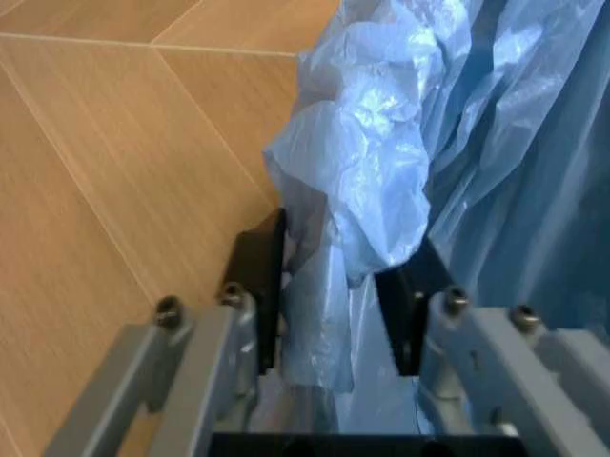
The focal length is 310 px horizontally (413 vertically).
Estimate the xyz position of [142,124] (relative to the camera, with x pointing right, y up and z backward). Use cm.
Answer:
(-16.1, 8.0, -30.8)

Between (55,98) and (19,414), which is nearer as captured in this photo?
(19,414)

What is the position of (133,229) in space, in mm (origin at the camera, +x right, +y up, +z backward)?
(-157, 0, -286)

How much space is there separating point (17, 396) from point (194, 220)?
178 millimetres

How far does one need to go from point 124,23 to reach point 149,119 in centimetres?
9.8

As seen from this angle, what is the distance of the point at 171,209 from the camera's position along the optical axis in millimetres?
291

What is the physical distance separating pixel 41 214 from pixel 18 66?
0.427 feet

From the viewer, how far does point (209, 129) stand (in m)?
0.313

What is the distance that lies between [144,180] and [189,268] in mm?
82

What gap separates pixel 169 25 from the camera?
335mm

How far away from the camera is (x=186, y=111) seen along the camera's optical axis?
315 mm

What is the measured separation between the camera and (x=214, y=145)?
31.0 cm

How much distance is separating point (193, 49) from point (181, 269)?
182 mm

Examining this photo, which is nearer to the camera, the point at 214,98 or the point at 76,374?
the point at 76,374

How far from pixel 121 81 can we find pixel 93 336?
0.637 ft

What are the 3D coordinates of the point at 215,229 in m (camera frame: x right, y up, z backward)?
(-0.081, 0.000, -0.289)

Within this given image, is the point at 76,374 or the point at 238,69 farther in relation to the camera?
the point at 238,69

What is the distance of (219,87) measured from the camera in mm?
326

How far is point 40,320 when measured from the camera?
0.265 m

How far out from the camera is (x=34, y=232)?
0.925ft

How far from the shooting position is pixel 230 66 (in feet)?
1.095
